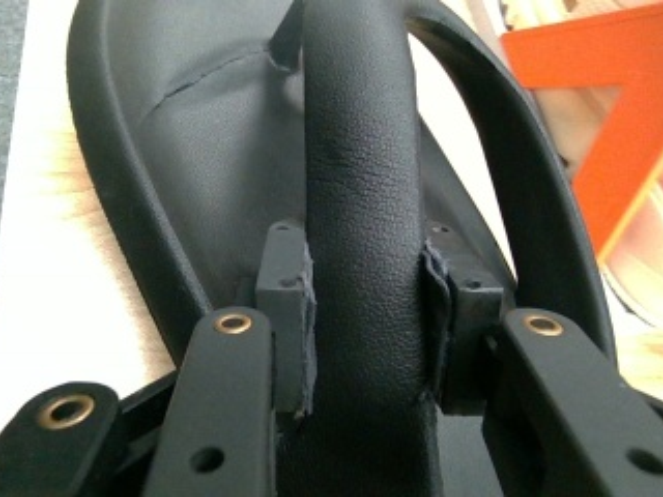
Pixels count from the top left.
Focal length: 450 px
Input: How far away does the spot at (202, 355) sit from the point where this was shot? Measure in millimeters.
Output: 63 millimeters
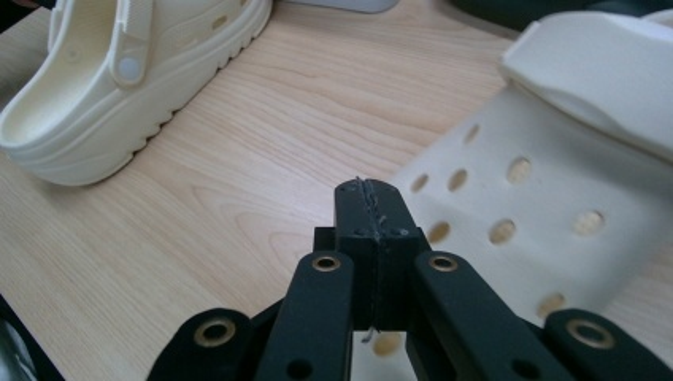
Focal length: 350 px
Input: How far away does the spot at (226, 232) sit from the point where this was shot? Measure in millimeters.
Output: 220 millimeters
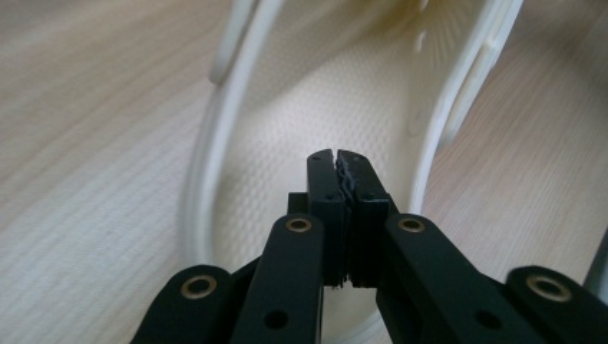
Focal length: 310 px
Input: How far away does the spot at (146, 161) sit from the point where this was shot? Measure in millimeters.
Output: 142 millimeters
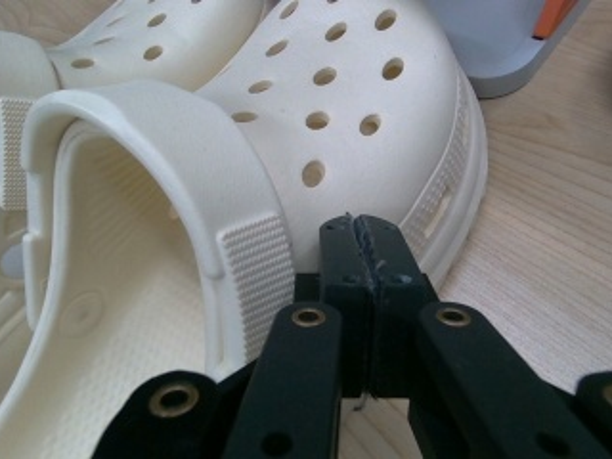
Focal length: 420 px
Input: How far away does the spot at (513, 438) sit from the point where this was shot? Measure in millimeters.
Output: 46 millimeters
